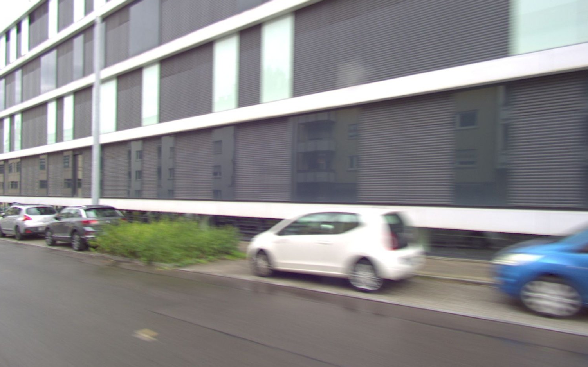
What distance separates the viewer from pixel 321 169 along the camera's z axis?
43.1 ft

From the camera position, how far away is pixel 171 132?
17.6 m

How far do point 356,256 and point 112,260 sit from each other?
25.5 feet

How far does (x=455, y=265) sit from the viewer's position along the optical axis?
31.5 feet

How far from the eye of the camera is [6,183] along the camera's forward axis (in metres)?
31.6

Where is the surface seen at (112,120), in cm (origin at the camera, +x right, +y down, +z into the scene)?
(-1024, -347, 2141)

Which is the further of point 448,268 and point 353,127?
point 353,127

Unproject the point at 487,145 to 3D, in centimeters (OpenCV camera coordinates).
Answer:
(483, -92, 1031)

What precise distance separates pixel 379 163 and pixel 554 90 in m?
4.42

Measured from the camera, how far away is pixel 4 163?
3210 centimetres

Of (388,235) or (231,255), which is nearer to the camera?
(388,235)

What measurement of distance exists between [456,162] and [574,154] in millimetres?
2422

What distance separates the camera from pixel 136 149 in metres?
19.9

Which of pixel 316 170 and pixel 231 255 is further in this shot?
pixel 316 170

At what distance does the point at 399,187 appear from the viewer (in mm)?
11641

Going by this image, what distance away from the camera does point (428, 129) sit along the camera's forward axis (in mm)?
11217

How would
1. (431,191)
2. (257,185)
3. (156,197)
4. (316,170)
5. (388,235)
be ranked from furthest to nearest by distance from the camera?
1. (156,197)
2. (257,185)
3. (316,170)
4. (431,191)
5. (388,235)

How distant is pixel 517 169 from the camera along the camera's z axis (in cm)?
990

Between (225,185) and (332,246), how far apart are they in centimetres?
935

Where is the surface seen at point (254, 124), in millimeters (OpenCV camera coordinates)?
(-1540, -2210, 14975)

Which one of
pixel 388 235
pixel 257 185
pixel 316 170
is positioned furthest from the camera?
pixel 257 185

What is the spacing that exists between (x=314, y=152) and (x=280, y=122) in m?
1.88

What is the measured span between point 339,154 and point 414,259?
6.09 metres
